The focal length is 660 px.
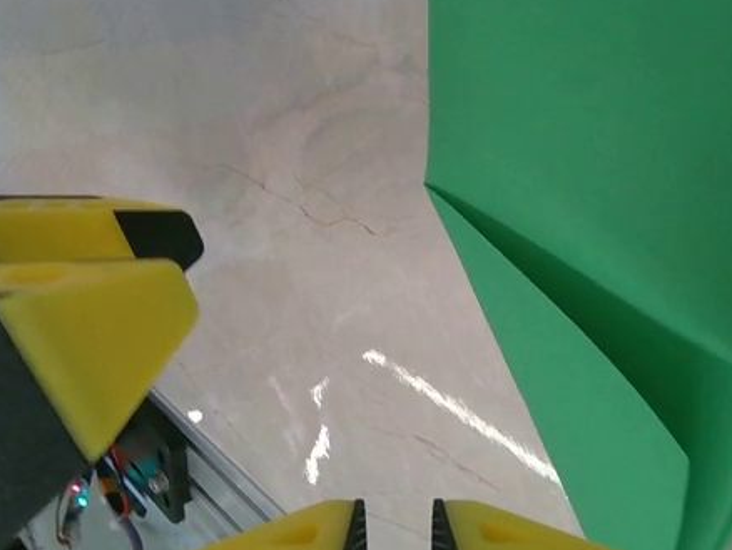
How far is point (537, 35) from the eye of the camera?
133 millimetres

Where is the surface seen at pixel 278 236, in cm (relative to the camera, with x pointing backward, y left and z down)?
(-22.5, 3.0, -1.3)

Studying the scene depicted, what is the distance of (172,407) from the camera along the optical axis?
0.35 metres

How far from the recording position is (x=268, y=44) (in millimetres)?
196

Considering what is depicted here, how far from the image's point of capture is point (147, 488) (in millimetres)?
392

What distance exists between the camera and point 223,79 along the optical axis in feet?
0.72

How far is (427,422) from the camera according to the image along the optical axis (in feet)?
0.65

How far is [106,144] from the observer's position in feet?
0.99

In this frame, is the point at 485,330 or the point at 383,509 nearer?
the point at 485,330

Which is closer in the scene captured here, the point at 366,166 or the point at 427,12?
the point at 427,12

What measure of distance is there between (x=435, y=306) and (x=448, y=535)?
0.11 meters

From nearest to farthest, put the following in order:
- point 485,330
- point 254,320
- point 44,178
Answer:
point 485,330
point 254,320
point 44,178

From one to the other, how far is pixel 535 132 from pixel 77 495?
410 millimetres

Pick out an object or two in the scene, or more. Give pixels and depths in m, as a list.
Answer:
- paper [664,132]: 0.120 m

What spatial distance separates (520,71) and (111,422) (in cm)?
11.0

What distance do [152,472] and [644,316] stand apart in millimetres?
320

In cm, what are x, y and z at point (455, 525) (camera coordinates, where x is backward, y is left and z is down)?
(-7.8, -1.1, 3.0)

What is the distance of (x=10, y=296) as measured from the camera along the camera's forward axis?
116mm
